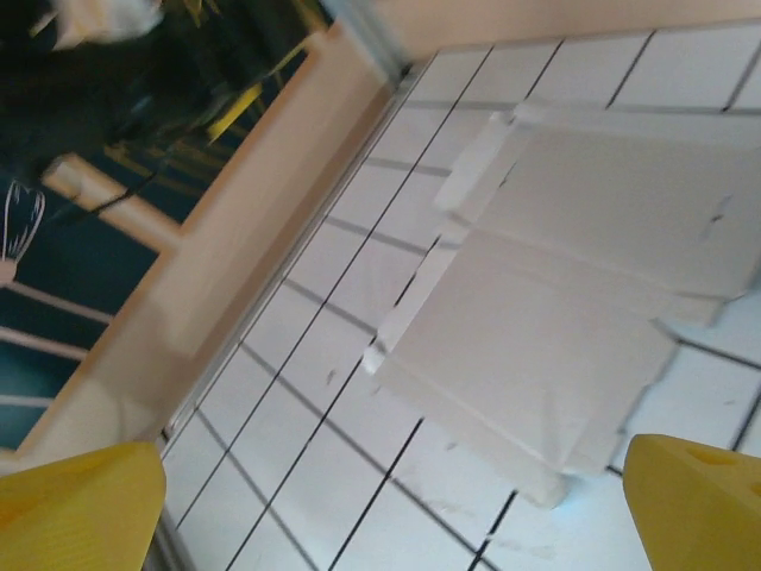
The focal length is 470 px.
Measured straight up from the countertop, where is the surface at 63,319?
It's 16.1 centimetres up.
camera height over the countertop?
It's 35.2 centimetres up.
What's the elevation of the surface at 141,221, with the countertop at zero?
It's 15.5 centimetres up.
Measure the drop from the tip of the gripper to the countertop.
The drop is 27.1 centimetres.
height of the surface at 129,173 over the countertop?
It's 19.9 centimetres up.
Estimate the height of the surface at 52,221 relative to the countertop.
Its height is 23.4 centimetres.
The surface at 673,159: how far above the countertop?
It's 0.0 centimetres up.
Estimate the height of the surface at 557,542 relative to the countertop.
Its height is 0.0 centimetres.
